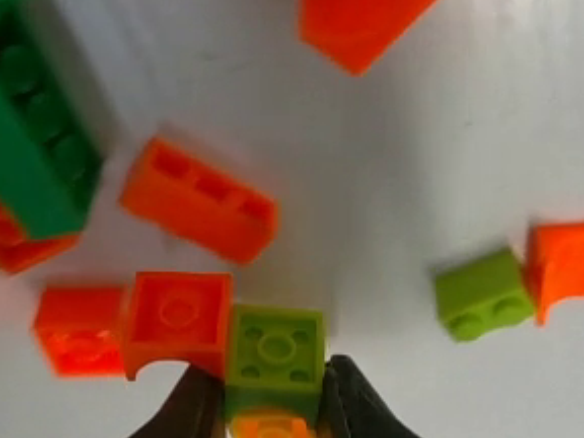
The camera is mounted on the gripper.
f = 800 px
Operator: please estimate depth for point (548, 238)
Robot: 13.4 centimetres
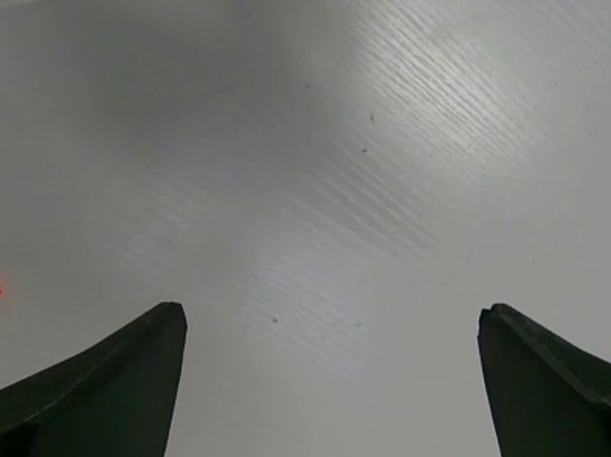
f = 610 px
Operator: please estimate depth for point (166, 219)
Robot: 27.4 centimetres
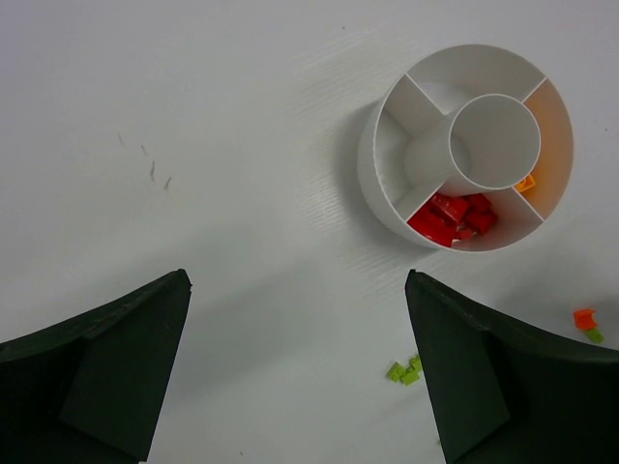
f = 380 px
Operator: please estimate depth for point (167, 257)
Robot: 34.3 centimetres
